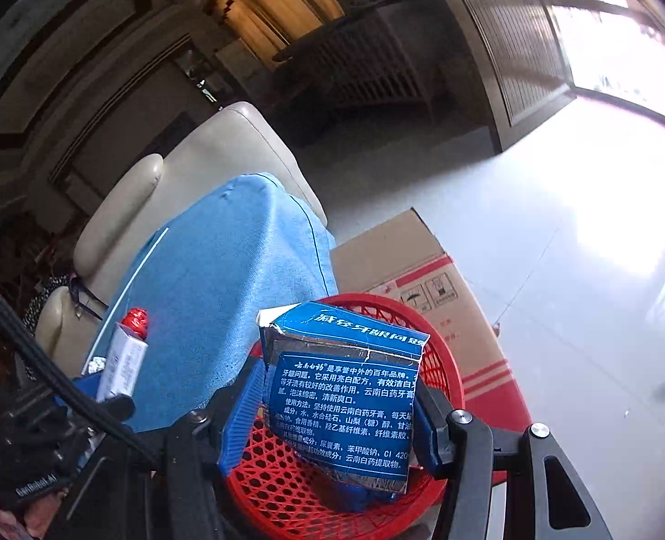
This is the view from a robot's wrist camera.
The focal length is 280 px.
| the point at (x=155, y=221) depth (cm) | 81 |
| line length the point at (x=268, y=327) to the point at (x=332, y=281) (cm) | 29 |
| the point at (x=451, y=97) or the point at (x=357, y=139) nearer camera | point at (x=451, y=97) |
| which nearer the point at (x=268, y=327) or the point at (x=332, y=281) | point at (x=268, y=327) |
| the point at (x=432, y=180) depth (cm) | 119 |
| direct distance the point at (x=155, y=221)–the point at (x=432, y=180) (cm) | 115 |
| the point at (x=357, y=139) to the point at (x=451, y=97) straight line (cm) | 78 |
